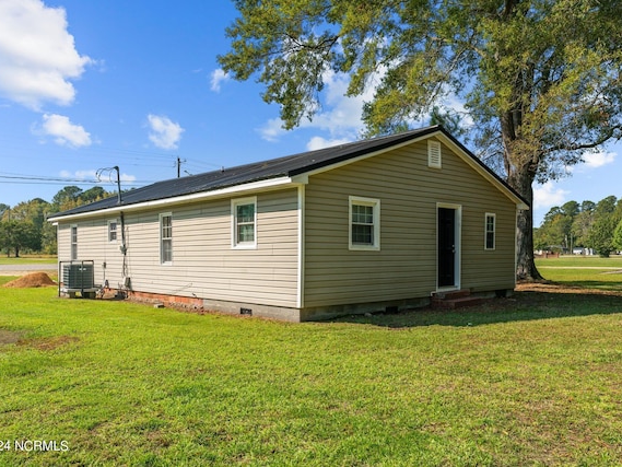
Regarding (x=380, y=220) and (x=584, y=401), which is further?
(x=380, y=220)

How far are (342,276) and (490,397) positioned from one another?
500cm

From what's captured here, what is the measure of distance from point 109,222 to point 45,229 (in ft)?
247

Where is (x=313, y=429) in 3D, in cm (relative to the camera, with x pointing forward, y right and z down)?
(336, 2, 144)

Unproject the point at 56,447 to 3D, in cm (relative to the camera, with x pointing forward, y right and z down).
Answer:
(308, -169, 142)

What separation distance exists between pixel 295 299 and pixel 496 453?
5.56 metres

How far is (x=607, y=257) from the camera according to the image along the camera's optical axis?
6810 centimetres

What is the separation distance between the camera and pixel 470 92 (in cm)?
1516

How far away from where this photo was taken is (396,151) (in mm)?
9886

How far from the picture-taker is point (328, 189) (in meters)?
8.68

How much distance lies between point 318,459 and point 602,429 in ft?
7.23

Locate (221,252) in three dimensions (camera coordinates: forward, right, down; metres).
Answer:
(10.01, -1.95, 0.40)

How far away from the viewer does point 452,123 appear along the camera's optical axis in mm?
18619

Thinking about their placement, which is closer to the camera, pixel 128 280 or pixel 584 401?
pixel 584 401

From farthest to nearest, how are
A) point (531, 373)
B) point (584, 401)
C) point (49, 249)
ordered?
point (49, 249) → point (531, 373) → point (584, 401)

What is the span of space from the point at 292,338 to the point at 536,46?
11.5m

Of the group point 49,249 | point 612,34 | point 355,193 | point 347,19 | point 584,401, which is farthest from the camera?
point 49,249

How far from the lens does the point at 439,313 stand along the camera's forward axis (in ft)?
31.4

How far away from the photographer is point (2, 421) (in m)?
3.52

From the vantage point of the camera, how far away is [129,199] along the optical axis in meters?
14.0

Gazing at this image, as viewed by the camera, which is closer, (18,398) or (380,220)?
(18,398)

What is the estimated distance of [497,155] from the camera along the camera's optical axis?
18844 mm

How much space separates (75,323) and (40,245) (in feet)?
258
